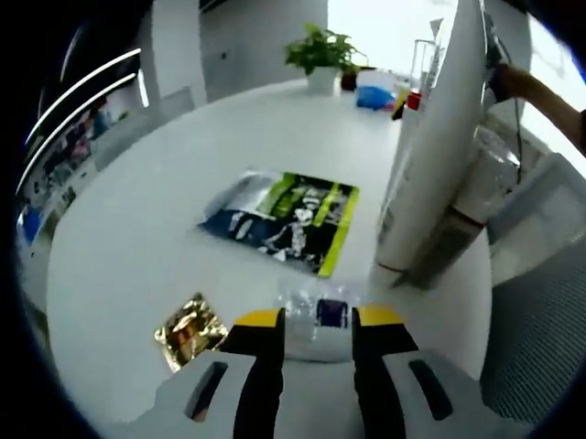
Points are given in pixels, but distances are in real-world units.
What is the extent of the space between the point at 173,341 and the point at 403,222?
0.601 ft

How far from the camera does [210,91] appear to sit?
7.331 feet

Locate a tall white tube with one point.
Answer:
(438,137)

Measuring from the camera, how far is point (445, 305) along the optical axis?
124 millimetres

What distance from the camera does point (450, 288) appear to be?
0.436 feet

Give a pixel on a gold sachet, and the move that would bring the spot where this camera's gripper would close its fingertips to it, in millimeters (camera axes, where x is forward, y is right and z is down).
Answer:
(190, 329), offset (-9, -93, 32)

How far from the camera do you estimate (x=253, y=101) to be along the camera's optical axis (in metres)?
0.657

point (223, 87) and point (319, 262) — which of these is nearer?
point (319, 262)

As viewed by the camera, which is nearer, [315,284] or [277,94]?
[315,284]

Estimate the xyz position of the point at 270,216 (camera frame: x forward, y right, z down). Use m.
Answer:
(0.192, -0.041, -0.009)

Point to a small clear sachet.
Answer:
(316, 309)

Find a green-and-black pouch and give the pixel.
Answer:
[286, 219]

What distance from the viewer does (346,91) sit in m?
0.764

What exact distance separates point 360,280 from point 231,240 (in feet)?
0.404

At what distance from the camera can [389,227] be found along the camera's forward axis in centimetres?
9.8

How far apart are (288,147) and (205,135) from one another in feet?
0.859

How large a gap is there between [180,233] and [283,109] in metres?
0.480

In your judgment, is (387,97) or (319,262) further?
(387,97)

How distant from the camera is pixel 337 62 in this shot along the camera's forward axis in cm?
62.8

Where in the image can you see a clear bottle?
(473, 197)

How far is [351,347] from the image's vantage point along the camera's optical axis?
0.361 feet

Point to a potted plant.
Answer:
[320,50]

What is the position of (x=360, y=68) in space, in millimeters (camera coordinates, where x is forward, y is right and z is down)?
(759, 256, -834)
